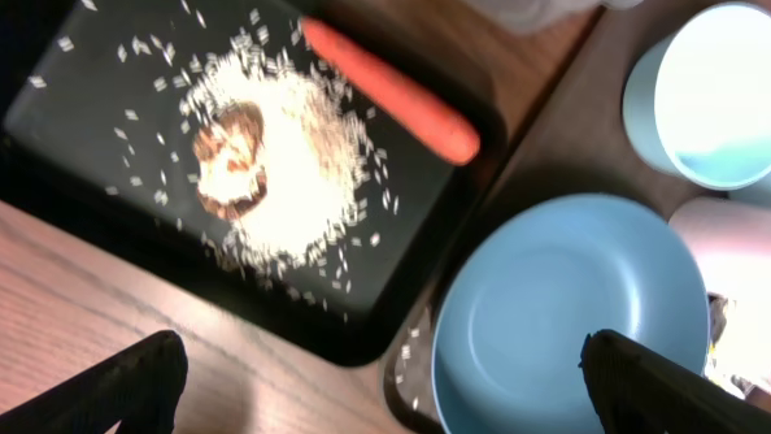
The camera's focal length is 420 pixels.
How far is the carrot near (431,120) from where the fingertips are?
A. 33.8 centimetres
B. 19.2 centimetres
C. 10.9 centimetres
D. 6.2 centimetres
B
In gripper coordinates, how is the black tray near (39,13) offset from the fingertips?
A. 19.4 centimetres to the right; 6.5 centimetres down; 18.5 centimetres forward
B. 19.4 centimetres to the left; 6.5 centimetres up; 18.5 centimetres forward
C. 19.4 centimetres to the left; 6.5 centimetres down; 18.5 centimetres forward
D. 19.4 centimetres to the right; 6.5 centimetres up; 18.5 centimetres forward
B
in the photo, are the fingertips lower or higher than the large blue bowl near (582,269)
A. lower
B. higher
A
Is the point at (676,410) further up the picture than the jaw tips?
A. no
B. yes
A
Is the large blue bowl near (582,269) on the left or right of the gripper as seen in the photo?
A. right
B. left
A
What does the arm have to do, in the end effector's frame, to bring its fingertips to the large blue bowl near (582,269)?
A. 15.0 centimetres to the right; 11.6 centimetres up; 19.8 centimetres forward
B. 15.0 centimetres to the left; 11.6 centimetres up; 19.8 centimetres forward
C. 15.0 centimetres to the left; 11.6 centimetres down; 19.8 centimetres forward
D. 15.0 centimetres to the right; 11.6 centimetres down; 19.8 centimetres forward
D
